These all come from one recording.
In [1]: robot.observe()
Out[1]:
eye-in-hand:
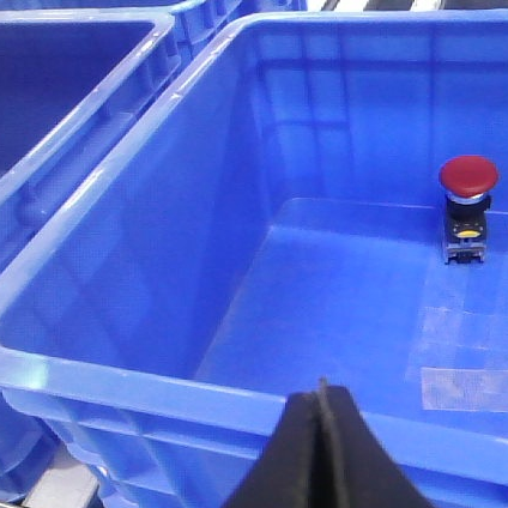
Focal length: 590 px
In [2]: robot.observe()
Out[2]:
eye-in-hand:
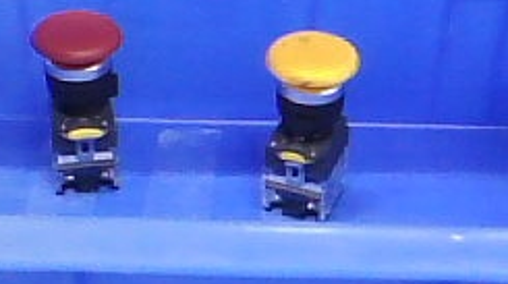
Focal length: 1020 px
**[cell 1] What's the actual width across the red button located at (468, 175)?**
It's about 3.8 cm across.

